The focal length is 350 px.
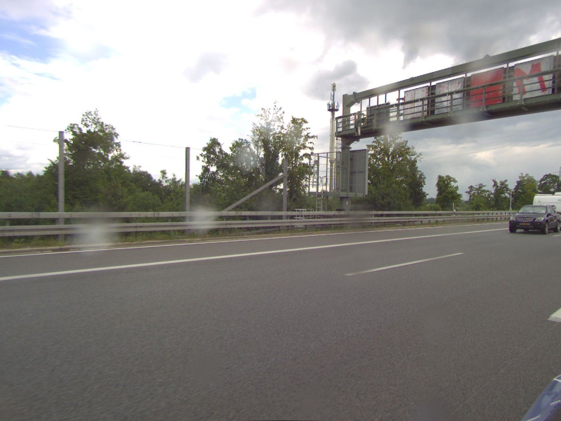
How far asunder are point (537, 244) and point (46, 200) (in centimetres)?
2844

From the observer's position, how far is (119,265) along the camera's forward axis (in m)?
8.51

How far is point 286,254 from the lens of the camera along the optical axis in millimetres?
10640

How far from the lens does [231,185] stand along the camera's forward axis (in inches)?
1365

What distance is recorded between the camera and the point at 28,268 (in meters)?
7.90

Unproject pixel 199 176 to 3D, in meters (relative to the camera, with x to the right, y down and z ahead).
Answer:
(-7.92, -3.20, 34.13)

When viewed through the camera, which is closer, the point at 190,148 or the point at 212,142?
the point at 190,148

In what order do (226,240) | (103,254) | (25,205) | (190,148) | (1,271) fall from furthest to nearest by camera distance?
(25,205), (190,148), (226,240), (103,254), (1,271)

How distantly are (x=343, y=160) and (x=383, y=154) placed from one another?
28.9m

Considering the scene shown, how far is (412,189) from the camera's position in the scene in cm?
5645

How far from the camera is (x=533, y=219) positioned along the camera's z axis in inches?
812

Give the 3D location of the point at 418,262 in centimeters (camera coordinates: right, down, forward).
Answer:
(363, 133, 911)

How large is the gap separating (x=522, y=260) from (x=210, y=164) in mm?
29067

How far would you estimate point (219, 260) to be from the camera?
9229 mm

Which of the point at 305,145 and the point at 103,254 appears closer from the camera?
the point at 103,254

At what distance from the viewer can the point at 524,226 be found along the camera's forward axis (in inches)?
835

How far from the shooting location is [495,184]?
73.5 metres

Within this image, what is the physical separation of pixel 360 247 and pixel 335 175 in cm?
1359

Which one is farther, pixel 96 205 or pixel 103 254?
pixel 96 205

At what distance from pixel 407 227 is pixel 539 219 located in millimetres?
7456

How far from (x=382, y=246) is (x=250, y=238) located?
5.76 meters

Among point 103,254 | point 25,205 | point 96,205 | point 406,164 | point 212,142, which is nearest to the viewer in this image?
point 103,254

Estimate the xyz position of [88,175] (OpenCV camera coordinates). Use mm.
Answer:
(-15191, -2621, 27725)
